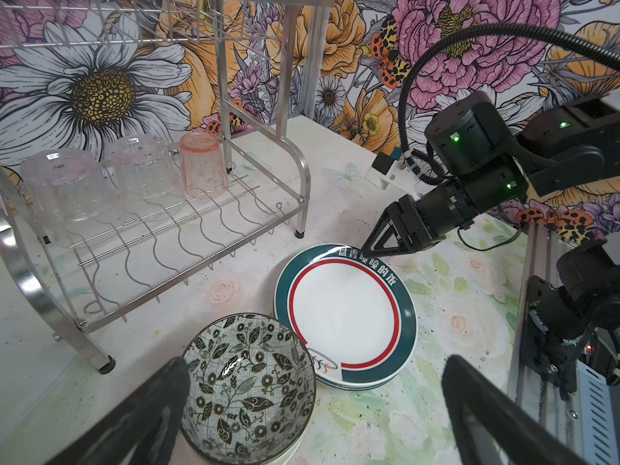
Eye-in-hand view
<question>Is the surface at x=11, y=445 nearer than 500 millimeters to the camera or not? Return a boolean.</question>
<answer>True</answer>
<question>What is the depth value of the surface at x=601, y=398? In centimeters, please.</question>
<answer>Approx. 37 centimeters</answer>
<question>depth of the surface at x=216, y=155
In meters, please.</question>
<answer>Approx. 0.40 meters</answer>
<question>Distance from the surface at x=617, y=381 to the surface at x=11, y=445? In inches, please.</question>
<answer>Approx. 29 inches</answer>
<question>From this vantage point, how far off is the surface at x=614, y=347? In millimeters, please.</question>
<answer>Approx. 428 millimeters</answer>
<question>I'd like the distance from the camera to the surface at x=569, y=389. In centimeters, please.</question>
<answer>Approx. 36 centimeters</answer>
